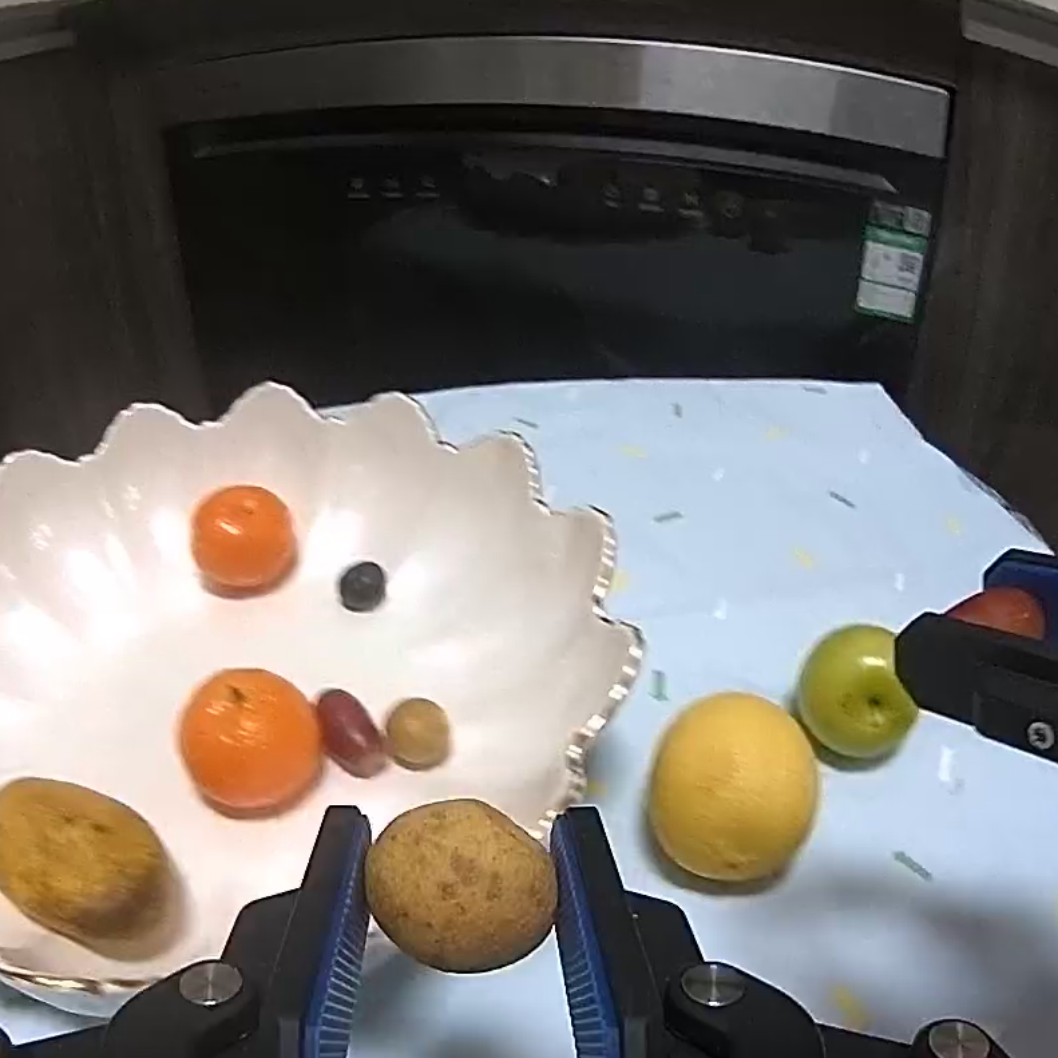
If someone pokes the right side of the green apple from the camera's perspective, does it slide farther or closer with respect to the round brown fruit at x=466, y=892? Answer: closer
If this photo were rotated 90 degrees clockwise, would the small brown fruit at x=420, y=736 end up below or above the green apple? Answer: above
Where should a text box go to avoid covering the scalloped white bowl at x=50, y=633, right or left? Answer: right
